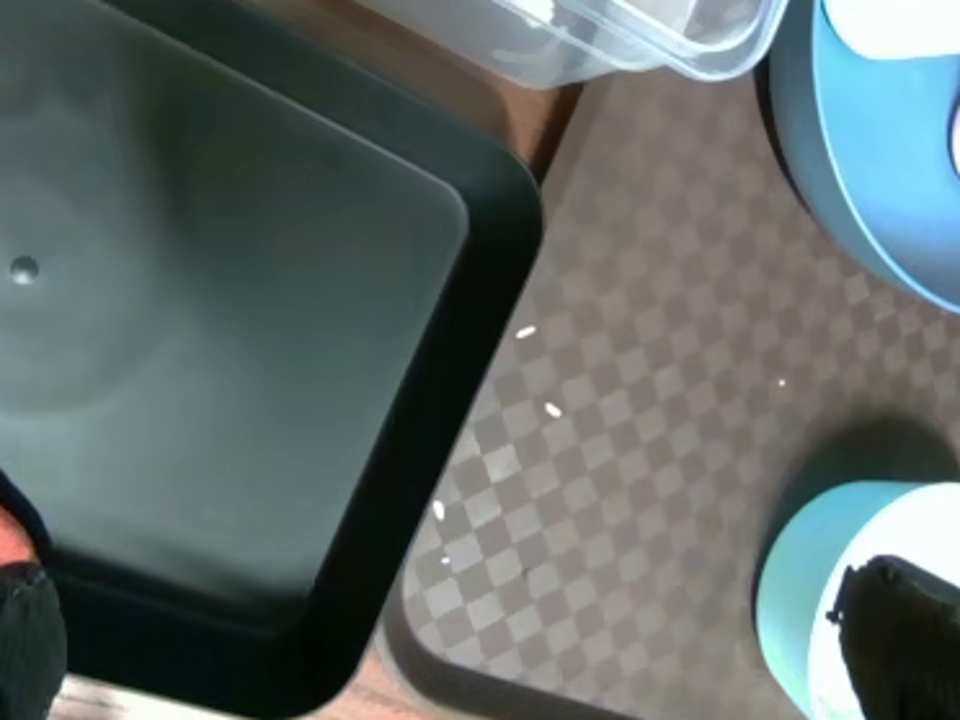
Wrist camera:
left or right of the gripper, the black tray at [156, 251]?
left
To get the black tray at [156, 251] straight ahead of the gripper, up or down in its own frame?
down
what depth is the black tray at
10.3 inches
